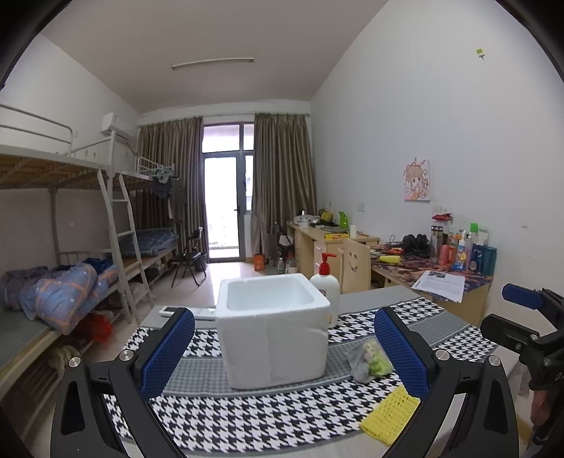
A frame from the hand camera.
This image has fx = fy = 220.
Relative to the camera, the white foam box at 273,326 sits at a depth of 0.3 m.
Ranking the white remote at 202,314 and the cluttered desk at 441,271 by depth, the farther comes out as the cluttered desk.
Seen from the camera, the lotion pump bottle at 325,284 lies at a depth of 0.5 m.
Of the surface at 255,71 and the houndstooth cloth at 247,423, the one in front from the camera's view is the houndstooth cloth at 247,423.
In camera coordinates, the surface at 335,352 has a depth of 0.4 m.
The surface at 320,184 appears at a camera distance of 3.5 m.
